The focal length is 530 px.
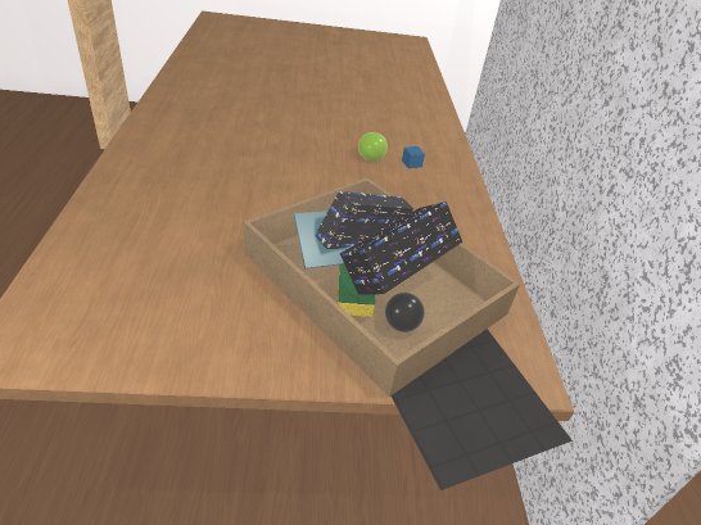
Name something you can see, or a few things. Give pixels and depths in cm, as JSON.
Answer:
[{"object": "box", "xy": [401, 249], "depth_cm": 85.3}, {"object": "ball", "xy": [405, 312], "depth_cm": 84.2}]

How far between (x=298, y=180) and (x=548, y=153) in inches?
31.41

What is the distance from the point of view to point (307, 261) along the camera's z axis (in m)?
0.921

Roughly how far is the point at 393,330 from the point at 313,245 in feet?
0.670

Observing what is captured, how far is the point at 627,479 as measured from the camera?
3.543 ft

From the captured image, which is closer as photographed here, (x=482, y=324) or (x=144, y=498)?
(x=482, y=324)

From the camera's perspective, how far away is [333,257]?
0.940m

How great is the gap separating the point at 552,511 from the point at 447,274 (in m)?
0.816

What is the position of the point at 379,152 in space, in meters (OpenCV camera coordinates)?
(0.071, -0.270, 1.289)

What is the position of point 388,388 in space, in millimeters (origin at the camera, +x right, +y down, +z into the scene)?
(56, 186, 779)

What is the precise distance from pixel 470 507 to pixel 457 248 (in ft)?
3.105

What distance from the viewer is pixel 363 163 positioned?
1314 mm

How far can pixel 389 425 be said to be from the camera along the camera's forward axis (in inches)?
67.78

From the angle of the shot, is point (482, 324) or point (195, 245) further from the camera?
point (195, 245)

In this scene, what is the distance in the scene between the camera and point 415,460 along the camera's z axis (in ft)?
5.368

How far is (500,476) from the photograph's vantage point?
1.621 meters

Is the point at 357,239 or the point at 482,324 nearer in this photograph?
the point at 482,324

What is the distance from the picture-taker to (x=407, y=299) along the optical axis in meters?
0.851
